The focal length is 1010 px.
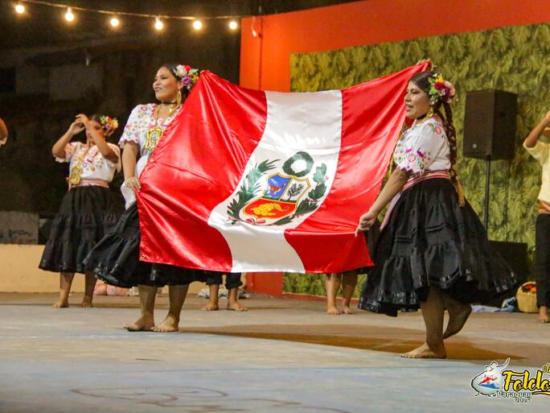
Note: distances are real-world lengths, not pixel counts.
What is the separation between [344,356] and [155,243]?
4.50ft

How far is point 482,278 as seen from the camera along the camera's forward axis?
4.32 meters

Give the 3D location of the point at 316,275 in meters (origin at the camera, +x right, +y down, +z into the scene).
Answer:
(0.45, 0.76, 11.10)

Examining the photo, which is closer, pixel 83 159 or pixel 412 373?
pixel 412 373

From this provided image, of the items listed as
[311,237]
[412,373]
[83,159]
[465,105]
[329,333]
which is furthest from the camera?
[465,105]

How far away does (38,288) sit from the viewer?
35.1 feet

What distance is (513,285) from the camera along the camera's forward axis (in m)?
4.43

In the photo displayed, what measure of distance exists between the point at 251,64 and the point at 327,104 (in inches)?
243

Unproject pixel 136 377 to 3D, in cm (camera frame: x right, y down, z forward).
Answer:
(-47, 58, 346)

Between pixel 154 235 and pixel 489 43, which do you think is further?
pixel 489 43

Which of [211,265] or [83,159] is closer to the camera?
[211,265]

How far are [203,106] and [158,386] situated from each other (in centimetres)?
292

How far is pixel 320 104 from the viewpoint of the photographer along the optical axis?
5.85 m

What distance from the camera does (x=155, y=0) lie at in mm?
11716

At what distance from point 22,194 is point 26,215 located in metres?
0.23

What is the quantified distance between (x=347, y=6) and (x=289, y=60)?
976 mm

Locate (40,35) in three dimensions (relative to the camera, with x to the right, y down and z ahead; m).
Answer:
(-2.54, -1.84, 10.98)

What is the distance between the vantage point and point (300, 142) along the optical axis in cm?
577

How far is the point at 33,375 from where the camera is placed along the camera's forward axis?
11.3ft

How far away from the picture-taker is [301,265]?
16.8 ft

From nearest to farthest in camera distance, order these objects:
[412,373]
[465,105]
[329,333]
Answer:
1. [412,373]
2. [329,333]
3. [465,105]

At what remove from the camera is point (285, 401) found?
301cm

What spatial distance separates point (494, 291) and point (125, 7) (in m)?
8.03
